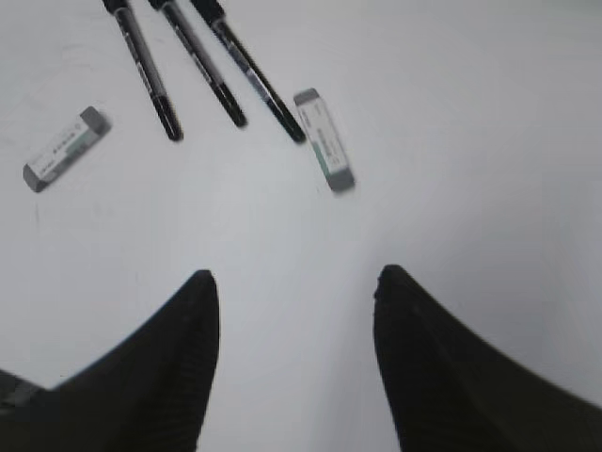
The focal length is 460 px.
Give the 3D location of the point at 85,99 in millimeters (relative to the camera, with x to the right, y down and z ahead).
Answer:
(-135, -68, 287)

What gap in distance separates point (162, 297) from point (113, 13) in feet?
0.582

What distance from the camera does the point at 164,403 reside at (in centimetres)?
7.7

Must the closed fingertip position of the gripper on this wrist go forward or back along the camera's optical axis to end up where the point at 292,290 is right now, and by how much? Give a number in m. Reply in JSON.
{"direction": "forward", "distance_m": 0.146}

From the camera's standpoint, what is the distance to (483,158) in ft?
0.874

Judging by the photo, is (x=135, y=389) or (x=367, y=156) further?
(x=367, y=156)

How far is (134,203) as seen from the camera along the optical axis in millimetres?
279

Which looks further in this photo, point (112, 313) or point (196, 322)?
point (112, 313)

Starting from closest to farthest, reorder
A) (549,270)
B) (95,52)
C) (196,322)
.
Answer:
(196,322) → (549,270) → (95,52)

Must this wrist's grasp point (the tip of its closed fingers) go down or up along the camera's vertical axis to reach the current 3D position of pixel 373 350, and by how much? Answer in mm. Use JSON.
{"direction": "down", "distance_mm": 54}

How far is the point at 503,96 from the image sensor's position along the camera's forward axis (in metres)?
0.269

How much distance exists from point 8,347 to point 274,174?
190mm

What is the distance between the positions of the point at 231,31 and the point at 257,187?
95 mm

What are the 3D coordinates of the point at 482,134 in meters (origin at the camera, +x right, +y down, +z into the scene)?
(0.103, -0.043, 0.268)

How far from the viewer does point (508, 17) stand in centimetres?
27.4

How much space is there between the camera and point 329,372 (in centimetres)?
26.1

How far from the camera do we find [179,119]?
28.2 centimetres

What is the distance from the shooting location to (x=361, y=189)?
10.62 inches

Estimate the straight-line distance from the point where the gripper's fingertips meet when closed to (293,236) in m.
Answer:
0.149

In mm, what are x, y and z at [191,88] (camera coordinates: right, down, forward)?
(-68, -74, 283)

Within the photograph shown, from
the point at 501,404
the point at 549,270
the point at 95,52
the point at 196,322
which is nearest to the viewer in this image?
the point at 501,404

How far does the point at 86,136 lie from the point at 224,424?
187 millimetres

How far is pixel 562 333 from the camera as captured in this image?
0.253 metres

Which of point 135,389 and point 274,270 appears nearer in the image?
point 135,389

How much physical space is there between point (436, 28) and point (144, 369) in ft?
0.864

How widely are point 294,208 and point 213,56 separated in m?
0.106

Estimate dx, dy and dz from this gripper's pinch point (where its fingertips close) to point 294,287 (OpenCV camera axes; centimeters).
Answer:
(-0.4, 2.0, 14.6)
